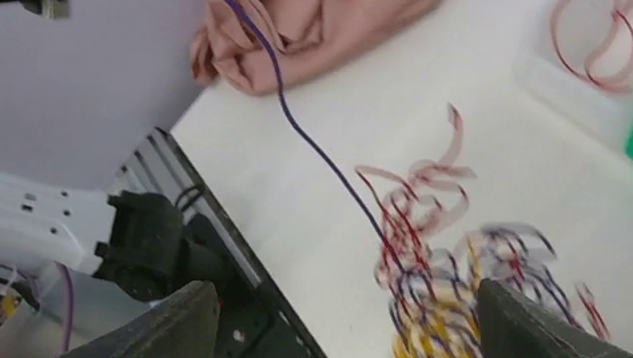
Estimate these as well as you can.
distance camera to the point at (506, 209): 18.2 in
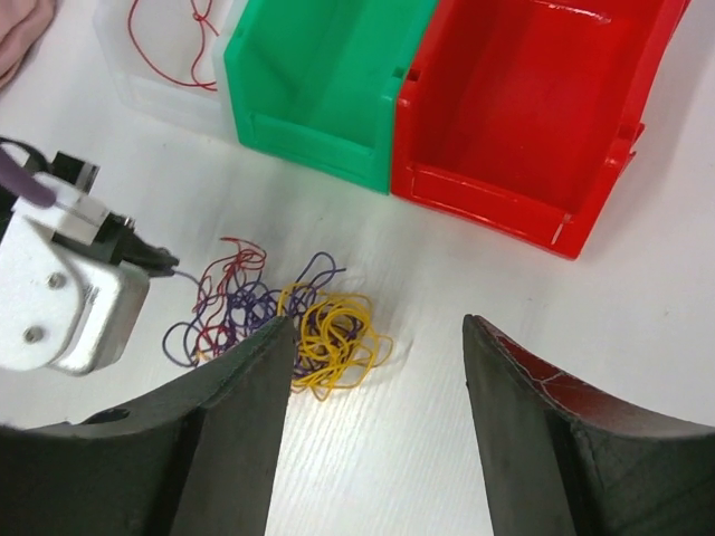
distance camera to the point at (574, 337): 11.3 in
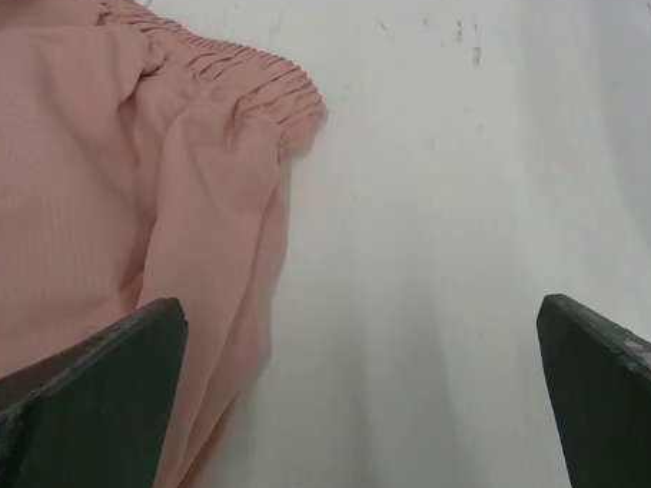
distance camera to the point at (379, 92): 9.9 in
